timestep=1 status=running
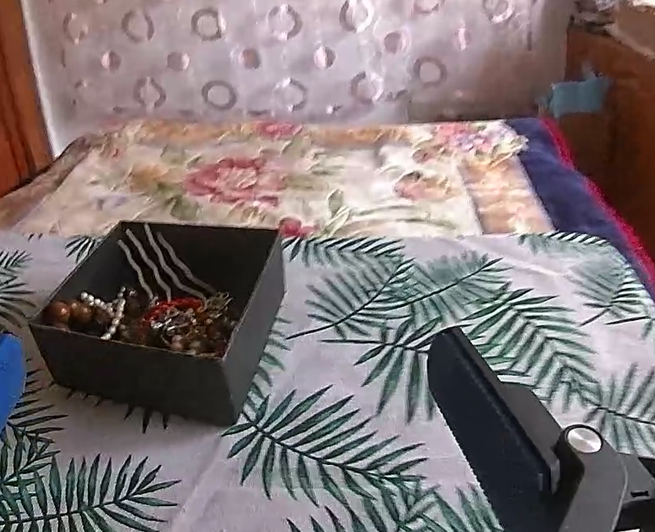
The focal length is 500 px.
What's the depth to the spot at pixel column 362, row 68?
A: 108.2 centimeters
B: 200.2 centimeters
B
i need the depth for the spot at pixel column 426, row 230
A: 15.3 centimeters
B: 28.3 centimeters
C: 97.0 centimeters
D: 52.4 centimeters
C
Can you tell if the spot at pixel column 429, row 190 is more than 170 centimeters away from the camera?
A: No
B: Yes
A
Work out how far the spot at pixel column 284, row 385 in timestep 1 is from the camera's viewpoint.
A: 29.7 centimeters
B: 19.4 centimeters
A
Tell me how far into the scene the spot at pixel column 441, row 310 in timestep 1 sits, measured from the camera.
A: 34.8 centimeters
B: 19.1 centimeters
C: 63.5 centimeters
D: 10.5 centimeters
A
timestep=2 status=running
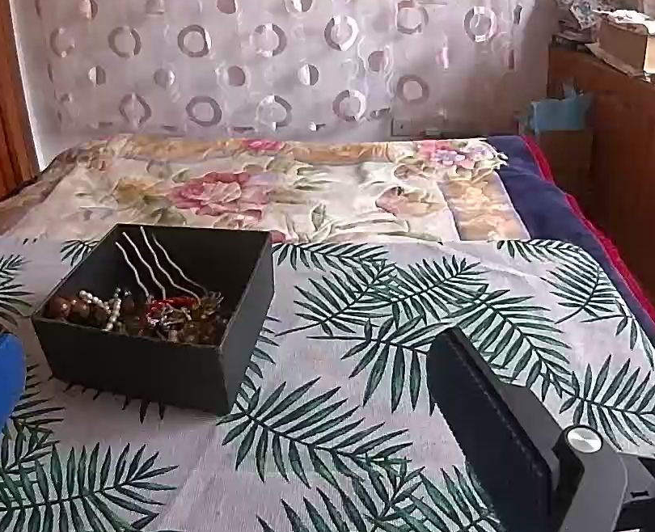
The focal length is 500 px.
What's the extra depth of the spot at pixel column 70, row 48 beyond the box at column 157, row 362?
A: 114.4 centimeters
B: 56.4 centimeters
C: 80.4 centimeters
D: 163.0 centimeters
D
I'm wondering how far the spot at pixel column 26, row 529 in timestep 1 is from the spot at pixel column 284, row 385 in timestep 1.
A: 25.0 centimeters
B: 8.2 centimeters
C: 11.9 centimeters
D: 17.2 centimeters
D
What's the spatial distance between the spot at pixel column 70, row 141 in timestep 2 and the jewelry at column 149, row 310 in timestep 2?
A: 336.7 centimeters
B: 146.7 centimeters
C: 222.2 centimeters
C
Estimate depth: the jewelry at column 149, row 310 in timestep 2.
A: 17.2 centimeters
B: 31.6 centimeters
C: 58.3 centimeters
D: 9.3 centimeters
B
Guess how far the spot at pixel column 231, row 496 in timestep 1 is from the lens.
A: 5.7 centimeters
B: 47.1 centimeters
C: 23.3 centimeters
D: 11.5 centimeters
C
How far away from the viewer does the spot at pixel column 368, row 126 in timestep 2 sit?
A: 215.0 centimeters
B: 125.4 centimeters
A
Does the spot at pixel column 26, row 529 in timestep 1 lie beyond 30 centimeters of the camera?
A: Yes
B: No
B
